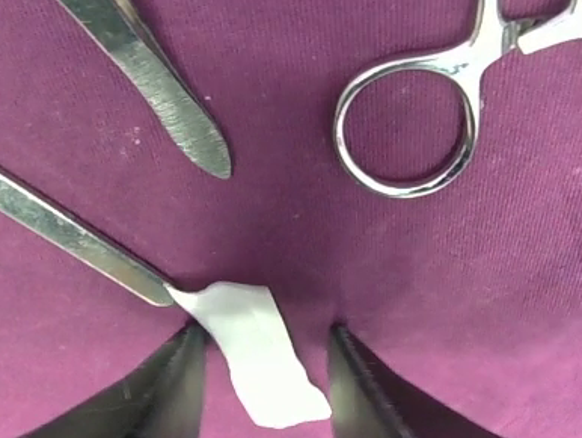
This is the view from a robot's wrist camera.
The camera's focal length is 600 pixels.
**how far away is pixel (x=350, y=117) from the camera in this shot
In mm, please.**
99

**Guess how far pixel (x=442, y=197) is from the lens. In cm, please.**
11.2

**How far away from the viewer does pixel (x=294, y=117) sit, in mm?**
100

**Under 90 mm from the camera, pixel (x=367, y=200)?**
nope

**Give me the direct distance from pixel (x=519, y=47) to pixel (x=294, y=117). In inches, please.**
1.4

